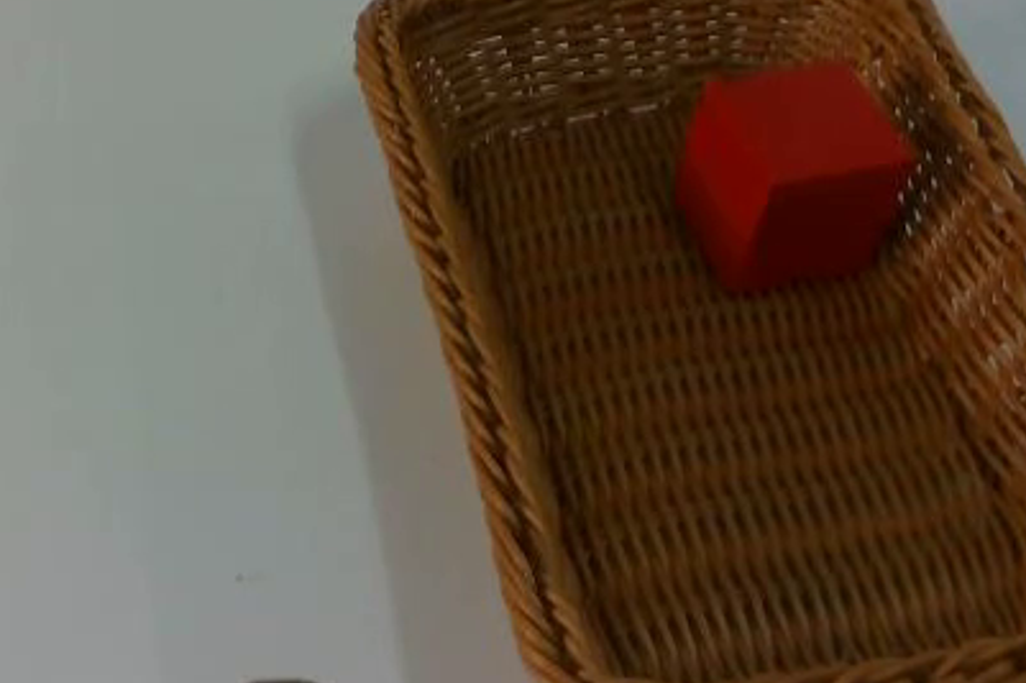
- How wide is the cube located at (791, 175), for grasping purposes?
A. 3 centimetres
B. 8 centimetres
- B
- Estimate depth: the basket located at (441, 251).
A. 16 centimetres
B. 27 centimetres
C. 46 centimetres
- C
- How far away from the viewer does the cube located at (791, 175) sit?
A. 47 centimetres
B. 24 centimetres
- A
